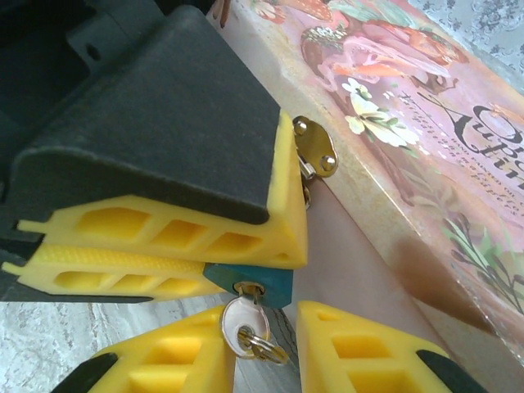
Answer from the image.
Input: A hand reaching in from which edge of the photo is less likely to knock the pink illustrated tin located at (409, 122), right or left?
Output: left
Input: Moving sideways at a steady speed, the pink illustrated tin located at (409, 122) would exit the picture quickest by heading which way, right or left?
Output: right
